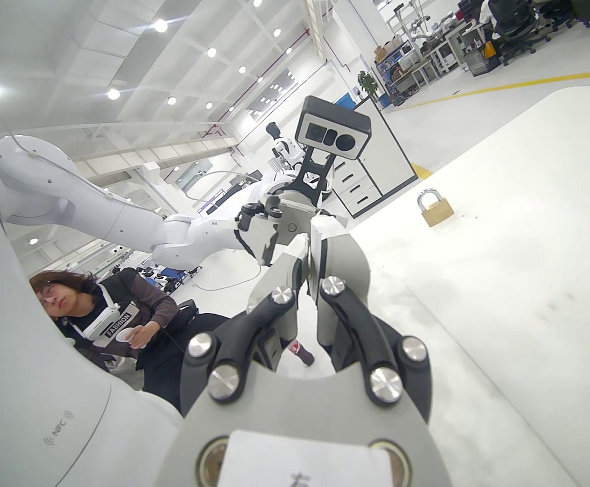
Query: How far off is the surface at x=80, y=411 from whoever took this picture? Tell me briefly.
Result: Seen from the camera, the surface at x=80, y=411 lies at a depth of 0.24 metres.
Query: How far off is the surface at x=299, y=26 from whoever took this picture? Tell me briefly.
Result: Seen from the camera, the surface at x=299, y=26 lies at a depth of 5.53 metres.
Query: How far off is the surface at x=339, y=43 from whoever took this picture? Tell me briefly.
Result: Seen from the camera, the surface at x=339, y=43 lies at a depth of 5.38 metres.
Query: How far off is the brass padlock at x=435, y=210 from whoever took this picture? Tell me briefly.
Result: Seen from the camera, the brass padlock at x=435, y=210 lies at a depth of 0.37 metres.
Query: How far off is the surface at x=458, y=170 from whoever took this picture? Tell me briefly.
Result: Seen from the camera, the surface at x=458, y=170 lies at a depth of 0.45 metres.
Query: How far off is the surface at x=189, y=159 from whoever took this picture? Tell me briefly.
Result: Seen from the camera, the surface at x=189, y=159 lies at a depth of 5.86 metres.
